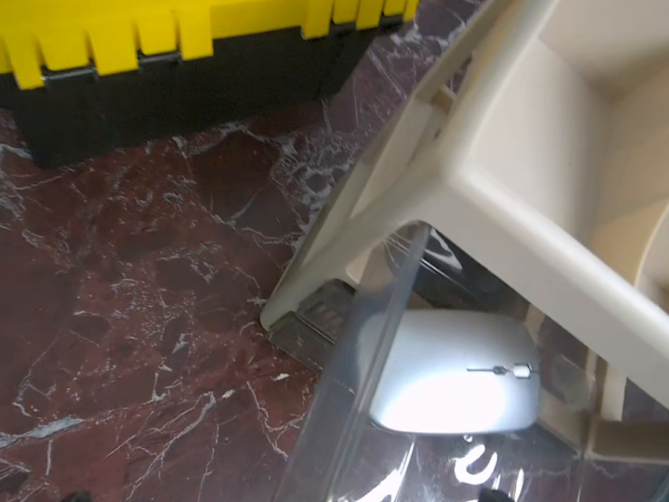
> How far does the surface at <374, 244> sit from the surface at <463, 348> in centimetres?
approx 6.6 cm
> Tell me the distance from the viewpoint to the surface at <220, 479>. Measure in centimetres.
30.3 cm.
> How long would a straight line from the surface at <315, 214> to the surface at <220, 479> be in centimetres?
Close to 25.0 cm.
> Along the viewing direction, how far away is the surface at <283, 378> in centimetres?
Depth: 35.3 cm.
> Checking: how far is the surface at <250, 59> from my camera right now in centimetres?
32.4 cm from the camera.
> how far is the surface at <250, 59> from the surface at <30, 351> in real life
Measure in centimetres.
roughly 26.9 cm
